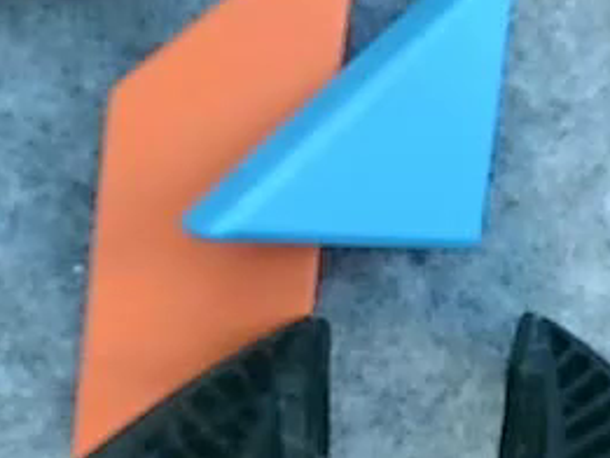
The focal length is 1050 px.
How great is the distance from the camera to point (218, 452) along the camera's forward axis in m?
0.102

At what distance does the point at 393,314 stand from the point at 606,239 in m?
0.027

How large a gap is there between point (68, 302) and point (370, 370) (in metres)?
0.037

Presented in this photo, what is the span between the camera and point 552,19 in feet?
0.396

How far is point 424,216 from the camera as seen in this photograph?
11.4cm

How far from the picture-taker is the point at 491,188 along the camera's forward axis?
0.124 metres

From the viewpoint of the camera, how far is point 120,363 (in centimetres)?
12.3

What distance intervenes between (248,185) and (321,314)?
0.029m

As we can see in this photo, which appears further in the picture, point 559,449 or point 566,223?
point 566,223

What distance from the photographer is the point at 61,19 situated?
12.3 centimetres

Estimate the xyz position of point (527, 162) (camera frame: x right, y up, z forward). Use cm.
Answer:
(2.6, 0.8, 12.4)

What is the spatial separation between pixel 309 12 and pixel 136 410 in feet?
0.161

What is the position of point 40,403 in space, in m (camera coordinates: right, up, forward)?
(-0.031, -0.021, 0.131)

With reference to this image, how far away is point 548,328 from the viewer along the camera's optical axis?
0.121 metres

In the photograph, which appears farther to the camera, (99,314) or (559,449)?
(99,314)

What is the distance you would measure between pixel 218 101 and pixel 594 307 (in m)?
0.052

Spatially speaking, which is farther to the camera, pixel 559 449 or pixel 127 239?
pixel 127 239

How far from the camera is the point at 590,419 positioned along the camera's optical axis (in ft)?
0.340

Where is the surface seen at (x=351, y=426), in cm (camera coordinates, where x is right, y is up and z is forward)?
(0.6, -2.4, 13.1)

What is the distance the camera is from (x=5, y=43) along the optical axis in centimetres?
12.4
